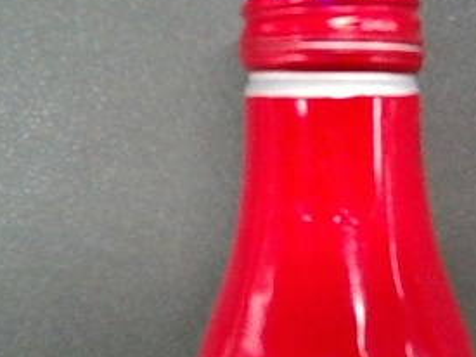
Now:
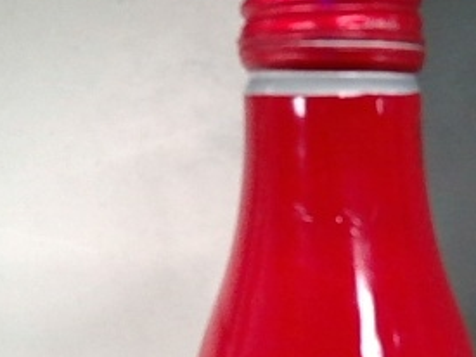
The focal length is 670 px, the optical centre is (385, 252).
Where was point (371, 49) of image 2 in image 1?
moved
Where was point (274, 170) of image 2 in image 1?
moved
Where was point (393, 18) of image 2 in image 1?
moved
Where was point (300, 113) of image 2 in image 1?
moved
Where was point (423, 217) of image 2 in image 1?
moved
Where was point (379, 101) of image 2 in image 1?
moved
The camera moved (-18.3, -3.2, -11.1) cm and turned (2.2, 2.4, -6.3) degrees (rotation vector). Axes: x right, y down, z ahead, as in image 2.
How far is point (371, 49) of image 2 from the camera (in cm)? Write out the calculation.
Match in image 1: it moved, so can't triangulate
Estimated depth ≈ 9.4 cm
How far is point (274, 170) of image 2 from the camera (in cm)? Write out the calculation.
Match in image 1: it moved, so can't triangulate
Estimated depth ≈ 9.5 cm
